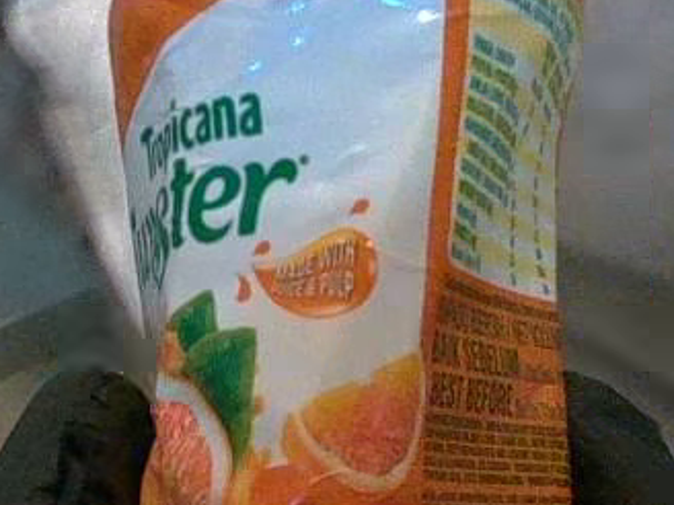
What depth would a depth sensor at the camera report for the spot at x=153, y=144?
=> Around 7.9 cm.
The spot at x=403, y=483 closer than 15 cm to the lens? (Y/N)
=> Y
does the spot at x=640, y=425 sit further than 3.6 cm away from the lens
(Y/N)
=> Y
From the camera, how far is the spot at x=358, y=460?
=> 6.4 cm, roughly.
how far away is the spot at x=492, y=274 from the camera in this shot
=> Somewhere near 7.5 cm.
